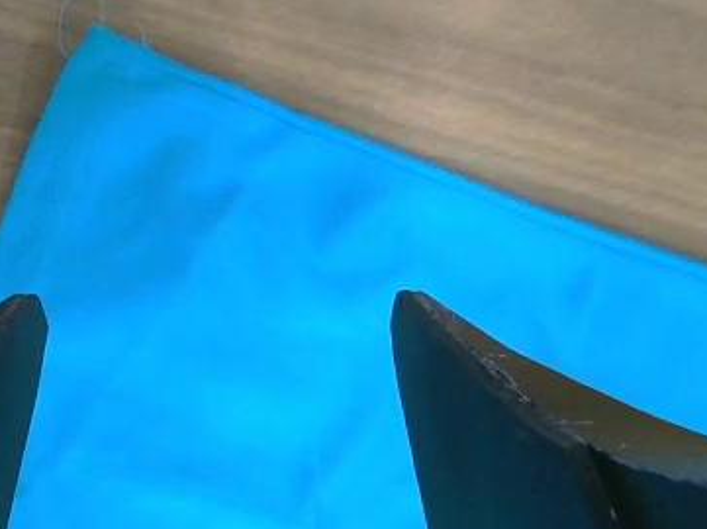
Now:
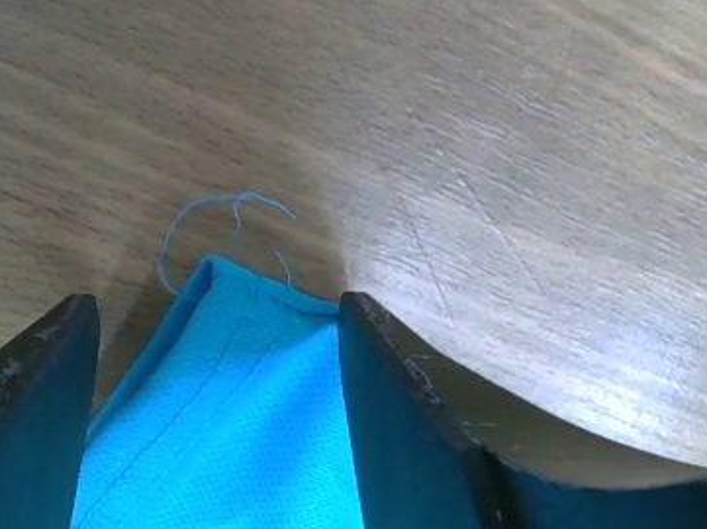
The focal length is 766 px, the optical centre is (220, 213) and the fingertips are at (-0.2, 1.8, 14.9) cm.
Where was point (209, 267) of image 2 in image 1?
[92, 35]
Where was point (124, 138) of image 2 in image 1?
out of view
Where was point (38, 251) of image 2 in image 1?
out of view
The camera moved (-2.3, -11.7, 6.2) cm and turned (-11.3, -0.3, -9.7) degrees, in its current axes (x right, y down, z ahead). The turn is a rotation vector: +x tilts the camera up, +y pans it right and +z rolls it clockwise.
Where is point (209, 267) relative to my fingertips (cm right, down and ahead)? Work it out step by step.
Match in image 1: (92, 35)
Lens distortion: small
With the camera's turn undone = (92, 35) rotated by (11.3, 0.3, 9.7) degrees = (135, -154)
Shift in y = -154 - 267 = -421 px
Pixels from centre = -154 - 213 = -367 px
Depth = (focal length × move down - pixels from centre × move ahead) / shift = (766 × (-11.7) - (-367) × 6.2) / (-421) = (-8962.2 - (-2275.4)) / (-421) = -6686.8 / (-421) = 15.9 cm
Right of the camera = (x - centre x) × depth / focal length = (209 - 220) × 15.9 / 766 = -0.2 cm
Down from the camera = (y - centre y) × depth / focal length = (267 - 213) × 15.9 / 766 = 1.1 cm
From the fingertips = (right, down, depth) - fingertips = (-0.2, 1.1, 15.9) - (-0.2, 1.8, 14.9) = (0.0, -0.7, 1.0) cm
Would the fingertips close on that exact spot? maybe
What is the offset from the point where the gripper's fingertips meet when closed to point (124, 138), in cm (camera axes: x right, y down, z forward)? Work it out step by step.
Match in image 1: out of view, so can't triangulate
Estimated depth ≈ 14.4 cm
Right of the camera = (x - centre x) × depth / focal length = (124 - 220) × 14.4 / 766 = -1.8 cm
Down from the camera = (y - centre y) × depth / focal length = (138 - 213) × 14.4 / 766 = -1.4 cm
From the fingertips = (right, down, depth) - fingertips = (-1.8, -1.4, 14.4) - (-0.2, 1.8, 14.9) = (-1.6, -3.2, -0.5) cm
Would the fingertips close on that exact spot? no
